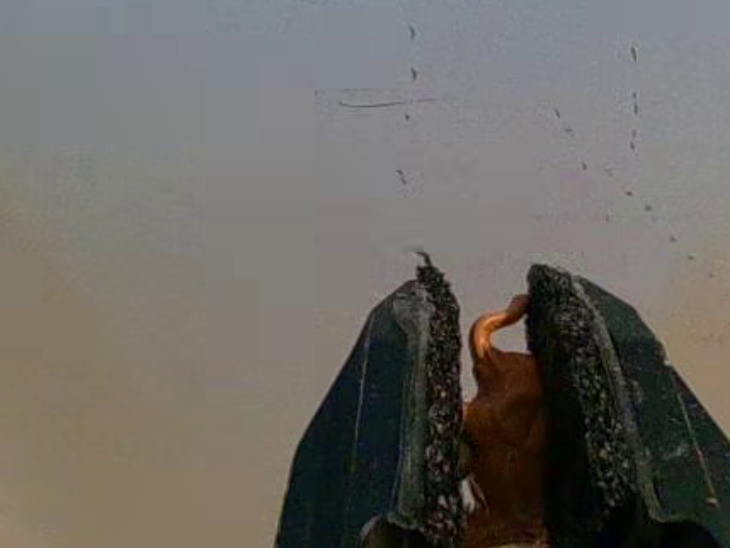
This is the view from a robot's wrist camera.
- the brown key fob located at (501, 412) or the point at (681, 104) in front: The brown key fob located at (501, 412).
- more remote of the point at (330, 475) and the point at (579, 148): The point at (579, 148).
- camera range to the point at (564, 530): 8.2 cm.
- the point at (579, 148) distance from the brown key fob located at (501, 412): 9.8 cm.
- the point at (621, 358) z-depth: 8.3 cm.
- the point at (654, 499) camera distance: 6.7 cm.
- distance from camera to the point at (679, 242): 18.4 cm.
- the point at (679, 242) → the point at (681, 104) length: 4.6 cm.
